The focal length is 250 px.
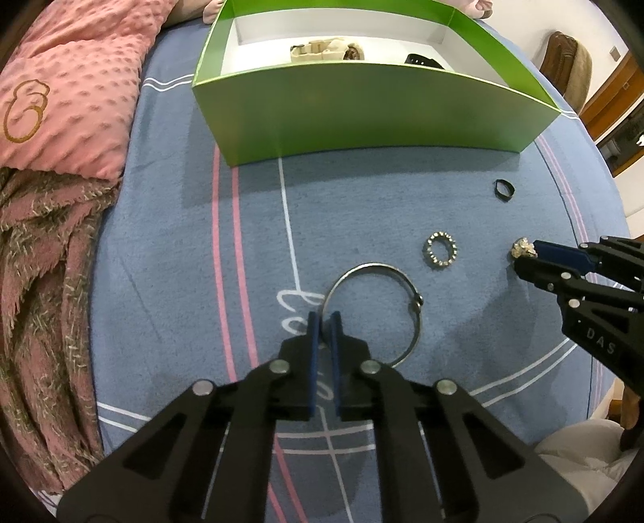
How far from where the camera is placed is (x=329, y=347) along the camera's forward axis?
12.7 centimetres

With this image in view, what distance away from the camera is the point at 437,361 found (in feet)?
0.415

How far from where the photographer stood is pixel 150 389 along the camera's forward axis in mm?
112

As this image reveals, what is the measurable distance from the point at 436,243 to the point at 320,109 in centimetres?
10.6

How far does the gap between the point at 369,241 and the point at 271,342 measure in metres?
0.080

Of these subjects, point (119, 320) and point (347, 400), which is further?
point (119, 320)

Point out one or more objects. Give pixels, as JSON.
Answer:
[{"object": "wooden chair", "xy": [568, 68]}, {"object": "pink dotted pillow", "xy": [64, 88]}, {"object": "silver bangle", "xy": [378, 294]}, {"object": "fringed pink-brown blanket", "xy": [44, 290]}]

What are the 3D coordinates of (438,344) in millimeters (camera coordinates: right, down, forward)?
(69, 53, 129)

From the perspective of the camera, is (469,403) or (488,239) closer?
(469,403)

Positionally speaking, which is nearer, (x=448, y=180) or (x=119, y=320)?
(x=119, y=320)

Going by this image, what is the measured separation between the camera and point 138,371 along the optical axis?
114mm

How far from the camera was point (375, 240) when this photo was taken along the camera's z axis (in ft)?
0.472

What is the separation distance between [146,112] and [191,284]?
0.591 ft

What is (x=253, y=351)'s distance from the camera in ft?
0.408

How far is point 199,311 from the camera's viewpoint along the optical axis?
5.05 inches

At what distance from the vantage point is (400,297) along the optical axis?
0.136 metres

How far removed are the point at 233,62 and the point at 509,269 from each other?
313 millimetres

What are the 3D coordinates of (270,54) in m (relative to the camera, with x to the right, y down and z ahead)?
(-0.053, -0.209, 0.190)
